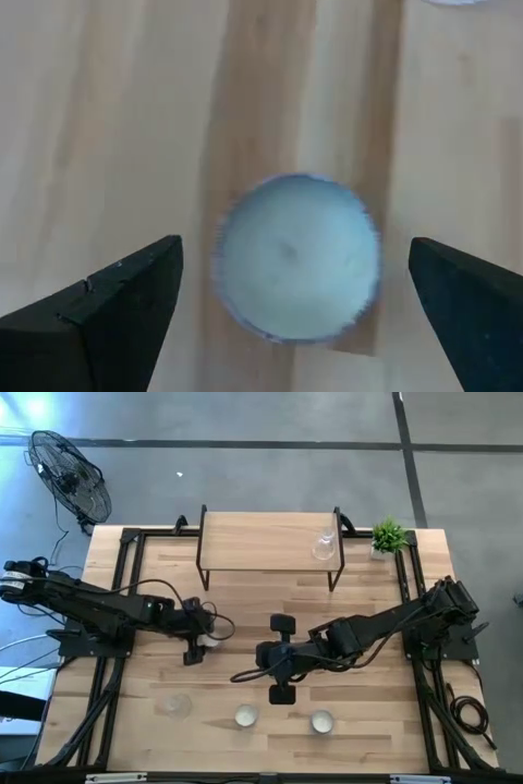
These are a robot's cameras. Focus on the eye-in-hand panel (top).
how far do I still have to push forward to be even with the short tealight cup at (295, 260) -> About 1.9 cm.
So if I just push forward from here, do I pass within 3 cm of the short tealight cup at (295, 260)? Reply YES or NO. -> YES.
